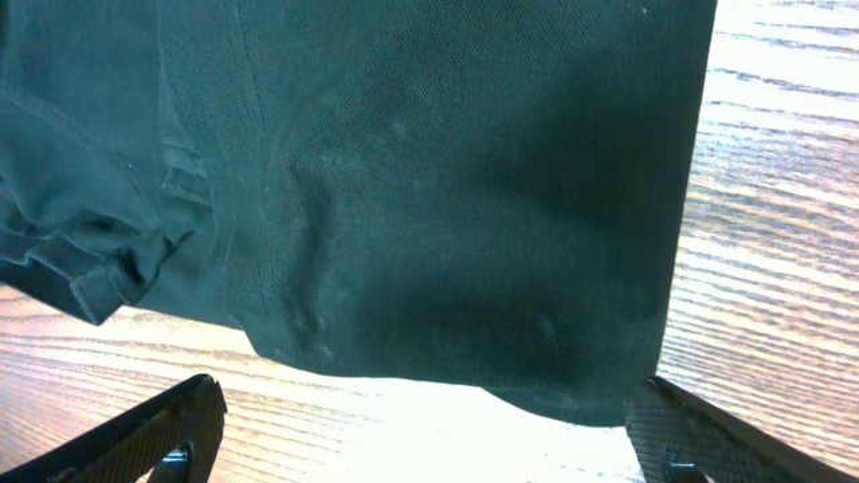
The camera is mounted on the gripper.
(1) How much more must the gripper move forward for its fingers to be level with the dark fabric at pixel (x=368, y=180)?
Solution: I'd say 0.059 metres.
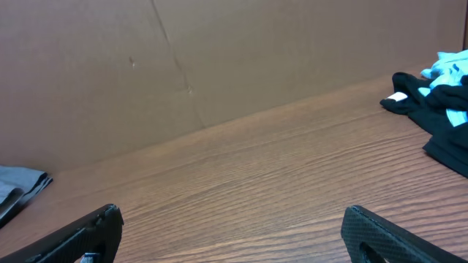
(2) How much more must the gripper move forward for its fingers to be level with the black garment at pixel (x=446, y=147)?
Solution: I'd say 0.201 metres.
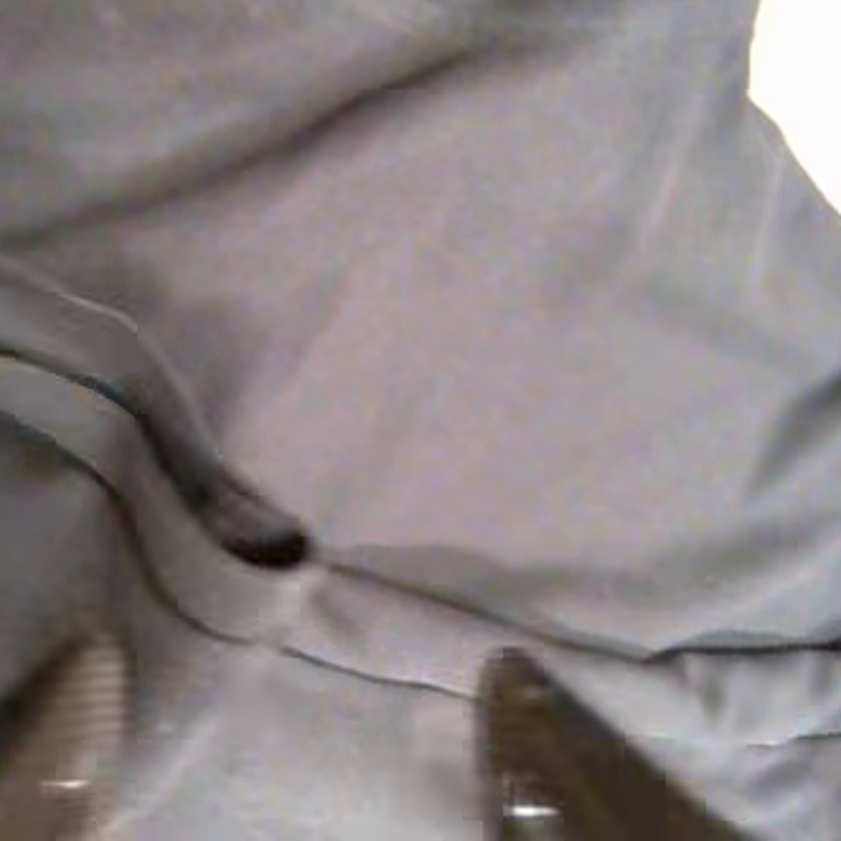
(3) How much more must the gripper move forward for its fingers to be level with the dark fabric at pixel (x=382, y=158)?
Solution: I'd say 0.115 metres.
